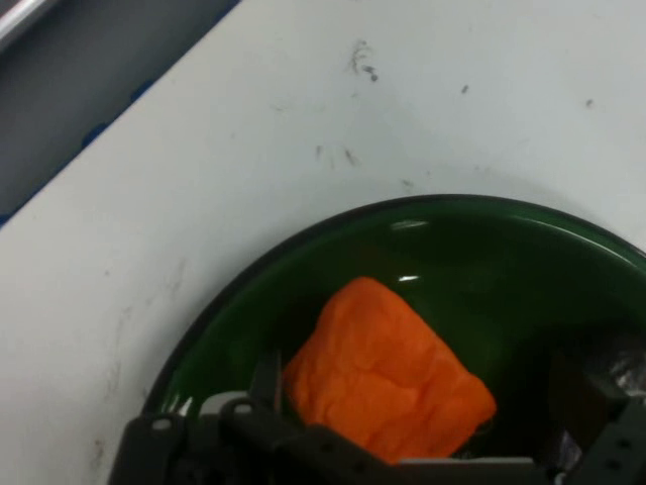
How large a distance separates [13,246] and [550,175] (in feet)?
0.701

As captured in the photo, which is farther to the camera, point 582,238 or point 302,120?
point 302,120

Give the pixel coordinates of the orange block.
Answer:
(389, 372)

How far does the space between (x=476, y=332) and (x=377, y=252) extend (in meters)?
0.048

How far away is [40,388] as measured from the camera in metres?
0.225

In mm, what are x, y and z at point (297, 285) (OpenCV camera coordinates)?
(-9, 15, 214)

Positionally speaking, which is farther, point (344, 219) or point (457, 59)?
point (457, 59)

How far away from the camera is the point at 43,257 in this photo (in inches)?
9.28

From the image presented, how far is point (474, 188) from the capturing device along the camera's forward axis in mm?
248

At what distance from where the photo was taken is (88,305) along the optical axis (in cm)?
23.2

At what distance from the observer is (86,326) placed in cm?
23.0

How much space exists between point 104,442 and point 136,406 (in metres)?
0.016

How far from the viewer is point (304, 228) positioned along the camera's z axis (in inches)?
9.51

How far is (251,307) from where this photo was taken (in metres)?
0.210

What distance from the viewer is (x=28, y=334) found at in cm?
22.9

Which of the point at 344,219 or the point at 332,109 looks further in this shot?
the point at 332,109

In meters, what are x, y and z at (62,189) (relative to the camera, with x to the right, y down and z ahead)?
(-0.103, -0.021, 0.242)

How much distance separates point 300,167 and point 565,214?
102 millimetres
